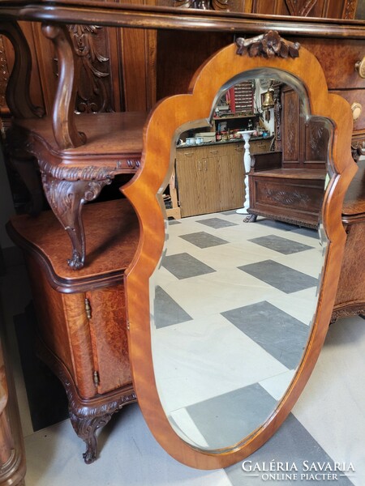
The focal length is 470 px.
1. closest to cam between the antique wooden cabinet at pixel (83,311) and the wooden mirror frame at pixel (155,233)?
The wooden mirror frame.
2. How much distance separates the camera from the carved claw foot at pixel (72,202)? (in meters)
1.062 m.
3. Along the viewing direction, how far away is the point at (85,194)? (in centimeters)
105.5 cm.
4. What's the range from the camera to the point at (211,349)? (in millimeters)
1300 mm.
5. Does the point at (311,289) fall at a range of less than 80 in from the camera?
Yes.
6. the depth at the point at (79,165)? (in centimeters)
102.4 cm.
